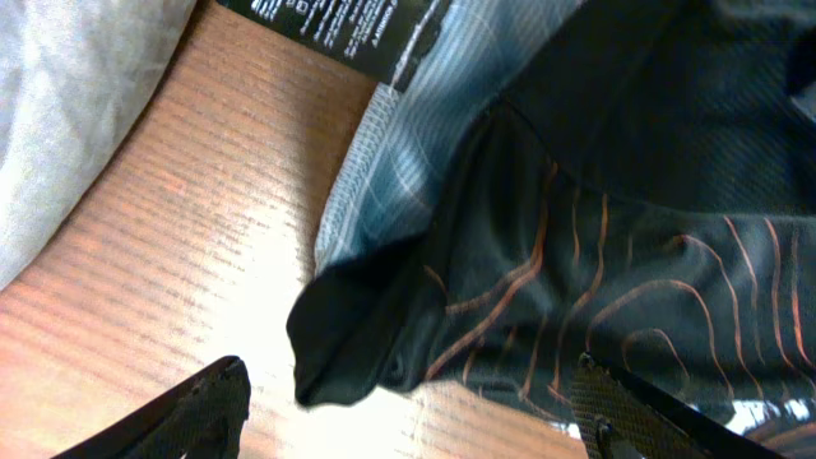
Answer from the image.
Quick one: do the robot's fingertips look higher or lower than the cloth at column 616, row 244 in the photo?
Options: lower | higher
lower
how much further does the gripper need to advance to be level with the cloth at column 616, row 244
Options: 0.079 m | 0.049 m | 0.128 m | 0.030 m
0.049 m
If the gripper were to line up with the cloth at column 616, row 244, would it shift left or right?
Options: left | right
right
